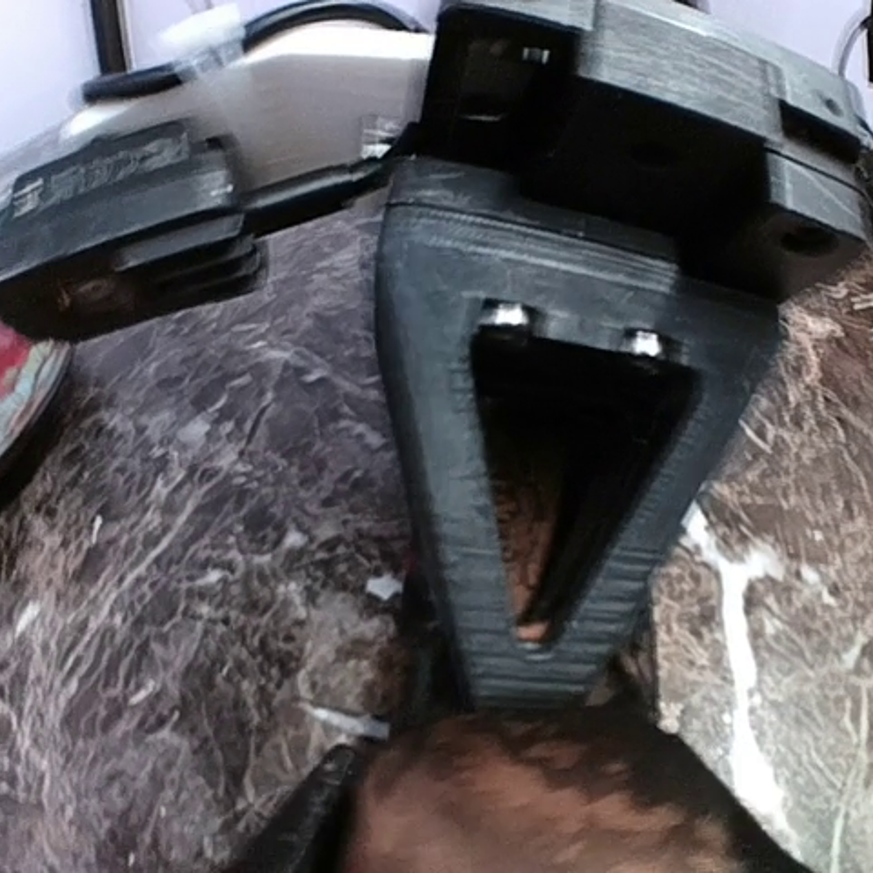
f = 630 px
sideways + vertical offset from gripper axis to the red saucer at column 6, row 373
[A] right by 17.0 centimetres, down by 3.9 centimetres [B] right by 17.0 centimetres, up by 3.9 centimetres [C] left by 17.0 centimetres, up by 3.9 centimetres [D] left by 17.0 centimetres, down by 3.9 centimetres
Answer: C
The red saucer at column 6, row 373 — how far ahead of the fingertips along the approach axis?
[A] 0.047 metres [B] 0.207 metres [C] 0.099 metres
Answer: C
